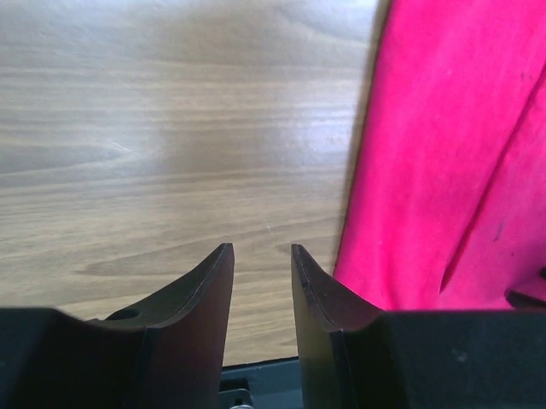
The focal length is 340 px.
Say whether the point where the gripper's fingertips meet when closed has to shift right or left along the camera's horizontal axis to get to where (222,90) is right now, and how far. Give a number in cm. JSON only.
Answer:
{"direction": "left", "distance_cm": 2.0}

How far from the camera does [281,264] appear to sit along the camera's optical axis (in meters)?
0.227

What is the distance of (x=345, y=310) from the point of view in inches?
2.97

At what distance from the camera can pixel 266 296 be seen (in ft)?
0.780

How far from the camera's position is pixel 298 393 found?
0.298 metres

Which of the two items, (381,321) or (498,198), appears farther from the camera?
(498,198)

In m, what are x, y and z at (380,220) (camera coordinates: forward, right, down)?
(0.220, 0.070, 0.008)

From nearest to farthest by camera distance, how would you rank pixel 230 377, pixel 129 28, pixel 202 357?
pixel 202 357
pixel 129 28
pixel 230 377

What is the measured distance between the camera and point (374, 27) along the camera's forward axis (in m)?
0.167

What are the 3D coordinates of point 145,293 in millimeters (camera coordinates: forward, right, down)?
(215, -84, 55)

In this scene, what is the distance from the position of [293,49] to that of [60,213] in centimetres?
15.0

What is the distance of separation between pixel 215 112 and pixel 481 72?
14.9cm

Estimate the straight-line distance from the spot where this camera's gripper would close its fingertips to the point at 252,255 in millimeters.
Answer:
70

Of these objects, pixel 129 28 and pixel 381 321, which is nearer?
pixel 381 321

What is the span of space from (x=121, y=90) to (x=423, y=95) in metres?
0.158

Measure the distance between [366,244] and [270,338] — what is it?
0.106 m

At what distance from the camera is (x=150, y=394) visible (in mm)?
60

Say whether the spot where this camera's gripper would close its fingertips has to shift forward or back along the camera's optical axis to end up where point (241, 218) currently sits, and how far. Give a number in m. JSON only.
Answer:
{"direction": "forward", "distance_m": 0.055}

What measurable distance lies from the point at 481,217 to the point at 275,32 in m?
0.192

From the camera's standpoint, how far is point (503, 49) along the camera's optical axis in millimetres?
182

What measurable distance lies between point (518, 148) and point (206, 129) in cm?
19.9

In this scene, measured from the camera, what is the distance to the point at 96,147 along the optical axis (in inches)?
6.58

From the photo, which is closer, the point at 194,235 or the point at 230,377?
the point at 194,235

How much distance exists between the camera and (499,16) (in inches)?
6.81

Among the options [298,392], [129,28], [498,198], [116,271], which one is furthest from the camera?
[298,392]

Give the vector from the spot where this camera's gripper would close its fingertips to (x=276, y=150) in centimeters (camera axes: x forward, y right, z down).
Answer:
(3.8, 0.7, -5.1)

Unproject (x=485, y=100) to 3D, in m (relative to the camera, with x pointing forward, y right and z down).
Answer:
(0.194, 0.124, -0.063)
